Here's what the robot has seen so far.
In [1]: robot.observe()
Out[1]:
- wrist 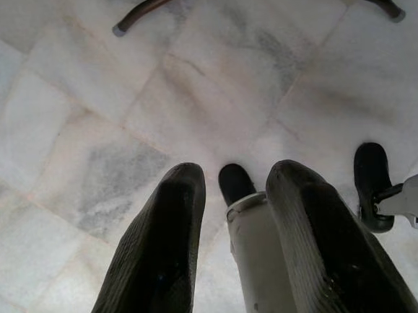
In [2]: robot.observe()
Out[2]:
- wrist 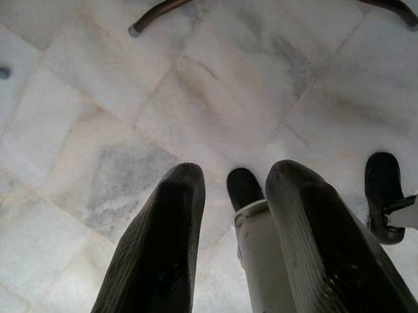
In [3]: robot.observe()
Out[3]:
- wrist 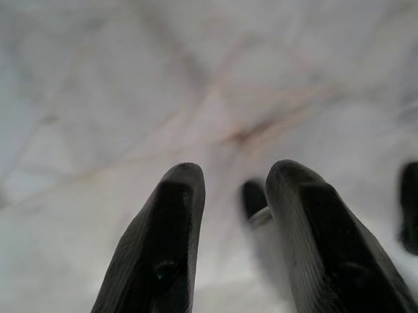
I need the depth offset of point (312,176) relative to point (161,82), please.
About -649 millimeters.
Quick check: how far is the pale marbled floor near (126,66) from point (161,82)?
About 104 millimeters.
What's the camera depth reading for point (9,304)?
About 763 millimeters.
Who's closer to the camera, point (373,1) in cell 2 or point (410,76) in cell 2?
Point (373,1) in cell 2.
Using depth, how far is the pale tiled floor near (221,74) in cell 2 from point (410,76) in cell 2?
About 412 millimeters.
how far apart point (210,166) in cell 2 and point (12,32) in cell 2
About 569 millimeters.
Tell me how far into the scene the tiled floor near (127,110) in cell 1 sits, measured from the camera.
About 674 millimeters.
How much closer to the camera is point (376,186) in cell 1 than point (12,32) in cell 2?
103 millimeters.
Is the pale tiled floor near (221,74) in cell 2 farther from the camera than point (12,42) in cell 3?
No.
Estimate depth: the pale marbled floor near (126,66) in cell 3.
About 758 millimeters.
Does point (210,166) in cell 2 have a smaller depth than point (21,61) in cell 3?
Yes.
